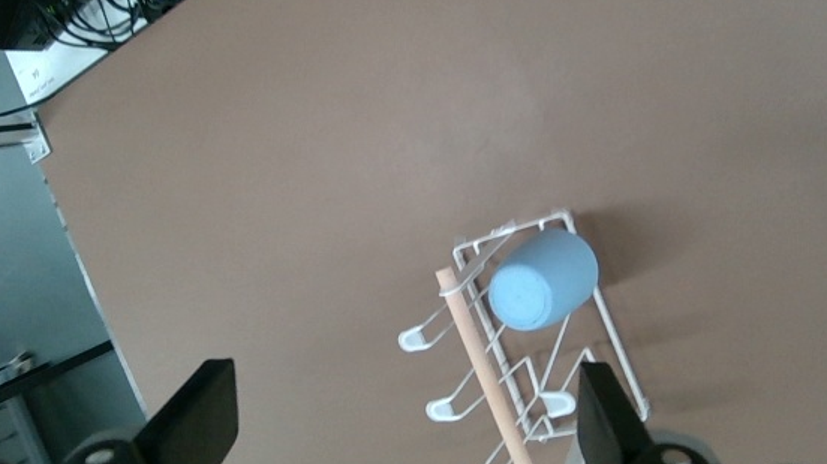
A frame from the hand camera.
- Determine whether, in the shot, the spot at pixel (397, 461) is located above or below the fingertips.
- Below.
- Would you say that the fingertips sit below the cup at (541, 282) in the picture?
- Yes.
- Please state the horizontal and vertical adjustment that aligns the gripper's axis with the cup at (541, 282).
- Right by 8.4 centimetres; down by 4.2 centimetres.
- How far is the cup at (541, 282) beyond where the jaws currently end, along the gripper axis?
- 27.6 centimetres.
